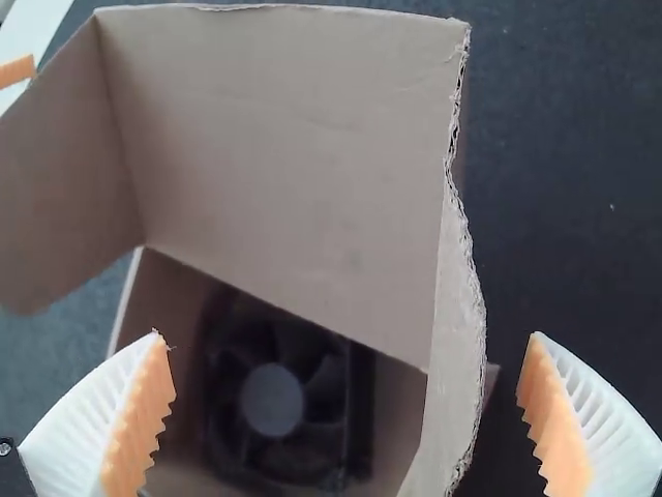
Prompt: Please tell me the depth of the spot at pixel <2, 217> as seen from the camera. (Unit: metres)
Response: It's roughly 0.178 m from the lens.

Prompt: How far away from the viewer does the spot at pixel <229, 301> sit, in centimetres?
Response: Looks like 31.8 cm.

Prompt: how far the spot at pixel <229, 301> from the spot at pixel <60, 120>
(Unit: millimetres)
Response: Somewhere around 156 mm.

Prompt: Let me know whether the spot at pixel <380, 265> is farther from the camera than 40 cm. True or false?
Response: False

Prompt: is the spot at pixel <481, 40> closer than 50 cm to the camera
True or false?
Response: True

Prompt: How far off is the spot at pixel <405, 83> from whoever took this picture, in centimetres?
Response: It's roughly 14.9 cm from the lens.

